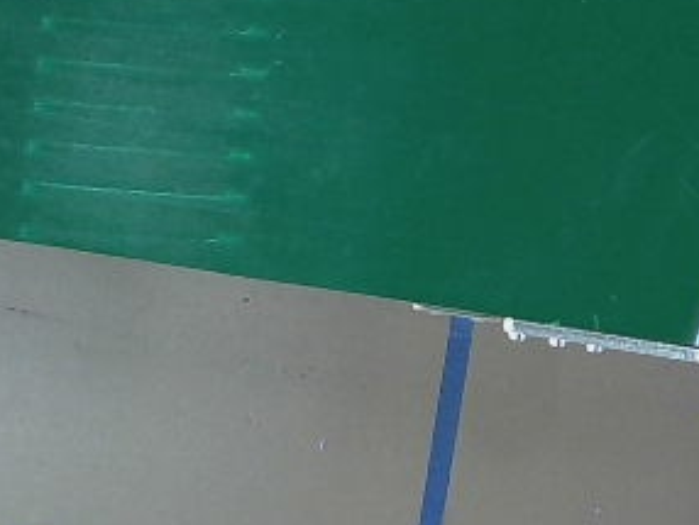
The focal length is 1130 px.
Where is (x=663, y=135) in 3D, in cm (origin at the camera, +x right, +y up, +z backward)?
(11.0, 4.4, -39.1)

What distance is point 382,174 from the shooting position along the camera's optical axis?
398 millimetres

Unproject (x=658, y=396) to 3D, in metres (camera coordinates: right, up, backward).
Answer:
(0.130, -0.056, -0.481)

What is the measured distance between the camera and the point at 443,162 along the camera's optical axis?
1.299 ft

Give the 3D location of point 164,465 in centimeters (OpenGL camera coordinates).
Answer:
(-7.9, -8.7, -49.9)

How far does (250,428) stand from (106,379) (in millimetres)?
65

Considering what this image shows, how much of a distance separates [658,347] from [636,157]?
0.225ft

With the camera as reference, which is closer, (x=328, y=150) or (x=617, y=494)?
(x=328, y=150)

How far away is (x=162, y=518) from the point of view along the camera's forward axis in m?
0.504

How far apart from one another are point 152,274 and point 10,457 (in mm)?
103

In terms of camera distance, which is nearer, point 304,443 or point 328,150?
point 328,150

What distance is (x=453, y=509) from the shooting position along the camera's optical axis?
0.496 meters

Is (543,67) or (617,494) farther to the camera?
(617,494)

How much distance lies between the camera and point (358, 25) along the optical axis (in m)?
0.389

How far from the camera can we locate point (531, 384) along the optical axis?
48.3cm

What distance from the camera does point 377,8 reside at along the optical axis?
388 millimetres

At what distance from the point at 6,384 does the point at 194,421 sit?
83 millimetres

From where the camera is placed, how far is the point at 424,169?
15.62 inches

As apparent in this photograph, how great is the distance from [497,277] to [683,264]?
0.066 metres

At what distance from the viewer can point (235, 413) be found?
1.618ft
